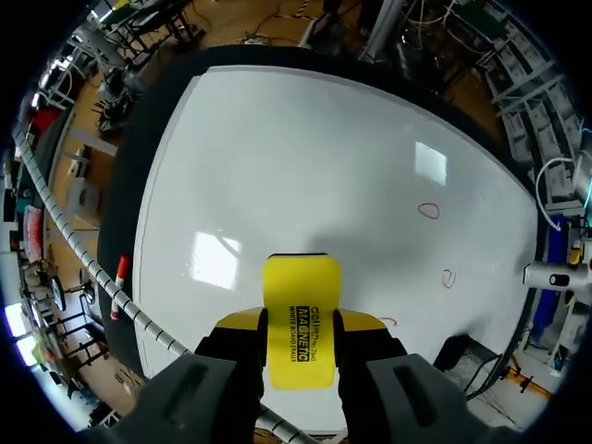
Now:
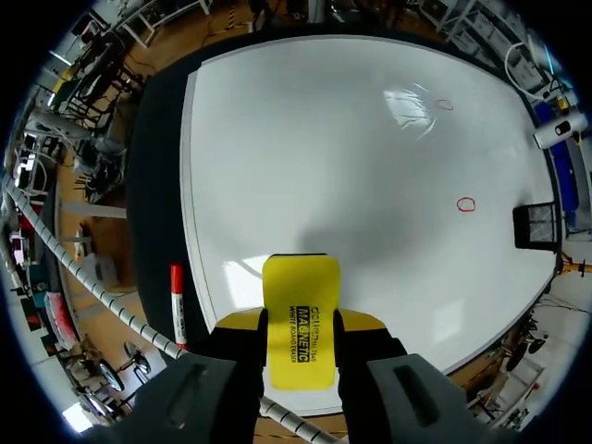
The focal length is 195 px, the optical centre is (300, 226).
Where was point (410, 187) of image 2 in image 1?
hidden
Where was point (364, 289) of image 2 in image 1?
hidden
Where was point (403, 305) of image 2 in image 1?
hidden
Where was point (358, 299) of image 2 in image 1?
hidden
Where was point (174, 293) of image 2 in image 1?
[118, 277]
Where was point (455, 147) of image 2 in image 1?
[408, 264]
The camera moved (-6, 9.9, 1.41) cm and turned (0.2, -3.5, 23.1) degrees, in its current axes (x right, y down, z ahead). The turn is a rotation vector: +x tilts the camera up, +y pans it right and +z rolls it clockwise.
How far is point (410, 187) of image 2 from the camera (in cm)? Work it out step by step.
Same point in image 1: hidden, so can't triangulate
Estimated depth ≈ 19.4 cm
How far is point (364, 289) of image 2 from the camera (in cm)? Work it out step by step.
Same point in image 1: hidden, so can't triangulate
Estimated depth ≈ 19.4 cm
